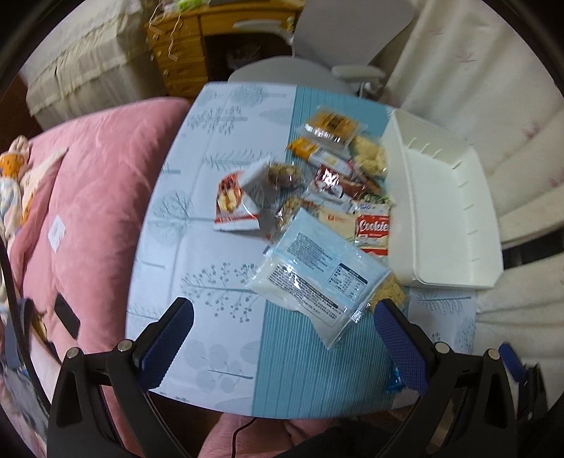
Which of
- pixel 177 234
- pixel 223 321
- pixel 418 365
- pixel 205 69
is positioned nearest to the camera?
pixel 418 365

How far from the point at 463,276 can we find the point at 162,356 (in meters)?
0.49

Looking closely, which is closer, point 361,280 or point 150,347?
point 150,347

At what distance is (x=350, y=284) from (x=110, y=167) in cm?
70.9

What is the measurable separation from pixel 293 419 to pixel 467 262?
448mm

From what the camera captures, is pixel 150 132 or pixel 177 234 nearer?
pixel 177 234

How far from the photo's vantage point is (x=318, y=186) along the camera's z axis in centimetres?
34.4

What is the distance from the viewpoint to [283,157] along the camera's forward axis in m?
0.38

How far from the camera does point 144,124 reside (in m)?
0.54

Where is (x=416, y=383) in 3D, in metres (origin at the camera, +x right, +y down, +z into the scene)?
(0.053, 0.060, 0.057)

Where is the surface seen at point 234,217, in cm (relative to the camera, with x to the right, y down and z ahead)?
(-6.3, -1.6, 28.5)

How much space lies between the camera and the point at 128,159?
505 millimetres

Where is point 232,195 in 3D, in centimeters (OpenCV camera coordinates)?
(-6.5, -4.5, 28.1)

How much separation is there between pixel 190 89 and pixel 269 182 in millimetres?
1336

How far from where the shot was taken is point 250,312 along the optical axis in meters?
0.29

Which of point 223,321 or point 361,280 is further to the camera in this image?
point 223,321

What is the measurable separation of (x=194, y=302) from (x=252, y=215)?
0.507 ft

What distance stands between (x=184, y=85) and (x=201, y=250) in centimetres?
137.1

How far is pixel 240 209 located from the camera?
274 mm

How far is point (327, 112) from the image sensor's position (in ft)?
1.22

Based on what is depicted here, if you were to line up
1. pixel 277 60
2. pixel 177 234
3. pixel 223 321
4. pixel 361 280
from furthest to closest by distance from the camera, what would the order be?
pixel 277 60 > pixel 177 234 > pixel 223 321 > pixel 361 280

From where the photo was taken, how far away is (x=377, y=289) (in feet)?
0.90

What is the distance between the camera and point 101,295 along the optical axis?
0.39 m
